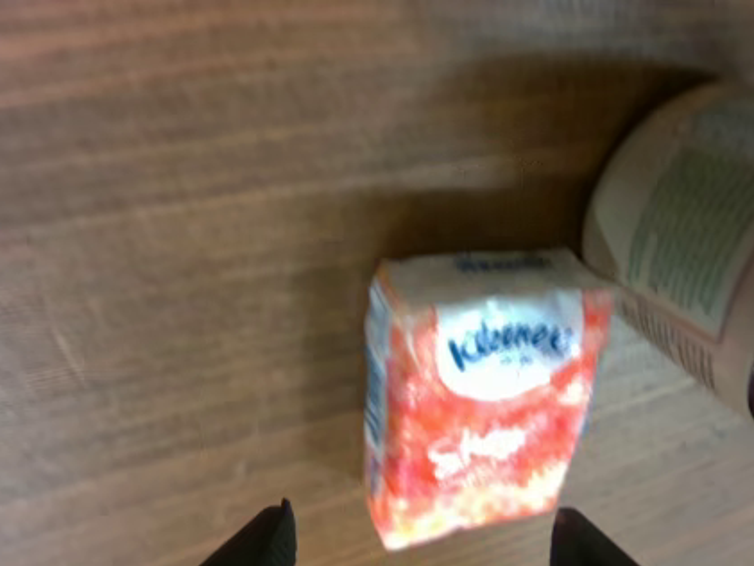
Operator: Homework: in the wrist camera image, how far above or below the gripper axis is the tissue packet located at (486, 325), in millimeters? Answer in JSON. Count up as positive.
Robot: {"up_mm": 20}
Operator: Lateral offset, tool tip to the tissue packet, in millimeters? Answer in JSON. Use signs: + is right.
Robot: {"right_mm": 13}
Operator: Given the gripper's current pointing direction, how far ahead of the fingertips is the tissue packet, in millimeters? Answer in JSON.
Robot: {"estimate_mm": 39}
